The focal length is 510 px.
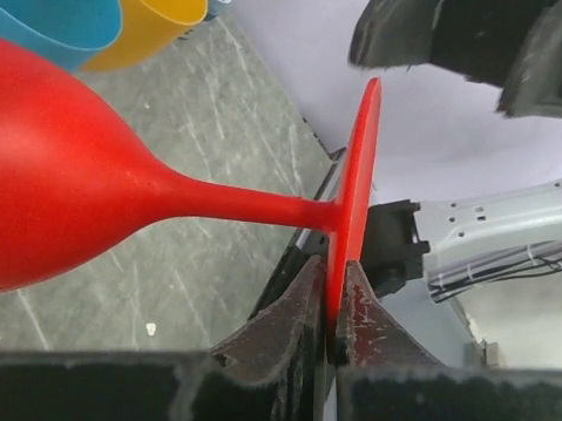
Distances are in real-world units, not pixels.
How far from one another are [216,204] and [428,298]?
0.775m

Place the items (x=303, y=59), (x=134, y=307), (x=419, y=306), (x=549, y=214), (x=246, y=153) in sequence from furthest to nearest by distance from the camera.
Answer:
(x=419, y=306)
(x=303, y=59)
(x=246, y=153)
(x=549, y=214)
(x=134, y=307)

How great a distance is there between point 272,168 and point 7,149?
51.3 centimetres

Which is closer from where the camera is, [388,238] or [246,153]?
[388,238]

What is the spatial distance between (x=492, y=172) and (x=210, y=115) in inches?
17.38

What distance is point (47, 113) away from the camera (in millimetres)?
130

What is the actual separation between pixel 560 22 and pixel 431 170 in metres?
0.674

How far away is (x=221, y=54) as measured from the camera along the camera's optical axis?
64.4 cm

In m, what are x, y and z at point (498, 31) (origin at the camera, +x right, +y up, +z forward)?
(0.086, 0.071, 0.190)

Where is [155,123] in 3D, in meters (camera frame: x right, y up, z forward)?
(-0.118, 0.083, 0.508)

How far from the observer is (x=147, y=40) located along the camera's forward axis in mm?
320

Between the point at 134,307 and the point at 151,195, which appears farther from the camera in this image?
the point at 134,307

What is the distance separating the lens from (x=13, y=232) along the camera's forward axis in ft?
0.424

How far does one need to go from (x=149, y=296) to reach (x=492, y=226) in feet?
1.054

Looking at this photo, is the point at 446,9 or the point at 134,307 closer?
the point at 446,9

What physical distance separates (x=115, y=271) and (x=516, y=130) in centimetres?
58.0

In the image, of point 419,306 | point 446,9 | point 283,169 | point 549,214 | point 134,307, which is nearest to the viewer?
point 446,9

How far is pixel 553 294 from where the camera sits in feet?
3.067

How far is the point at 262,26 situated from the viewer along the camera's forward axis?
0.749m

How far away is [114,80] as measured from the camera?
0.491 metres

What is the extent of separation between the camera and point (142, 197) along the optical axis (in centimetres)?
13.8

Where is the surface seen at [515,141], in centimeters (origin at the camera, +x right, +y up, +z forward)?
(34.9, 10.4, 71.2)

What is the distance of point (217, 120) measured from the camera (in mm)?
587
